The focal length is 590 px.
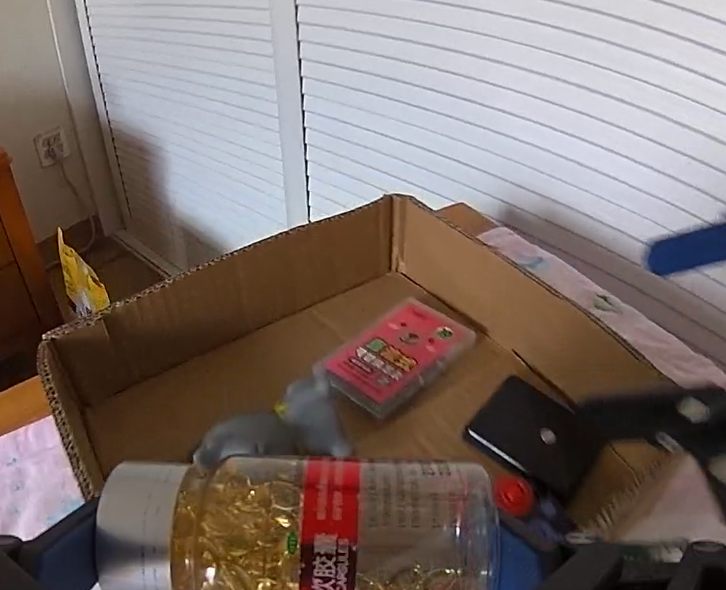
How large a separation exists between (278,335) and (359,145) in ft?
1.394

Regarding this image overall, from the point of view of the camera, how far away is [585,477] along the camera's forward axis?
28.2cm

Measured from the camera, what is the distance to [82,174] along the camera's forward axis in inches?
55.29

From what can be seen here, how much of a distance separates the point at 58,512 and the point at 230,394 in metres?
0.123

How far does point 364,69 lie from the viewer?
0.669 metres

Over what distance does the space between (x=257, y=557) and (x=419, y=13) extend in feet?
1.942

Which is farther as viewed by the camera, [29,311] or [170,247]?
[170,247]

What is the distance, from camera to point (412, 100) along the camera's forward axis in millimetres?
646

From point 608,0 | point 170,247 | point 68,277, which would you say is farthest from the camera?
point 170,247

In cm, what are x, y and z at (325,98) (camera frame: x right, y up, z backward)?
(-4.4, 25.7, -73.9)

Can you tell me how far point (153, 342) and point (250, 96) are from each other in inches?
25.29

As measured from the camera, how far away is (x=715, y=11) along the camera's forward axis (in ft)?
1.221

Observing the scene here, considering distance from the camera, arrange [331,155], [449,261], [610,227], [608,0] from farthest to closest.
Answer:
1. [331,155]
2. [610,227]
3. [608,0]
4. [449,261]

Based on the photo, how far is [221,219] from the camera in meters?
1.138

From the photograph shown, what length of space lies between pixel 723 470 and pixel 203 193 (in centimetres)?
113.0

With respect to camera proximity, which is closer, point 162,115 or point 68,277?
point 68,277

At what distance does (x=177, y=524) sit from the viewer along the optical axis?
11.4 cm

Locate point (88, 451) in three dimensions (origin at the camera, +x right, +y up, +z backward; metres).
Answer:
(-0.137, -0.077, -0.265)

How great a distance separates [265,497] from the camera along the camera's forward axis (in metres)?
0.119

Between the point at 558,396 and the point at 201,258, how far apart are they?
3.552ft

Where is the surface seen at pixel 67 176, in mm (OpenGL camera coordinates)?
(-752, 327, -1376)

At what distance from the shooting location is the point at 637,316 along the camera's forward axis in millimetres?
415

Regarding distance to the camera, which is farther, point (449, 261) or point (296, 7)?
point (296, 7)
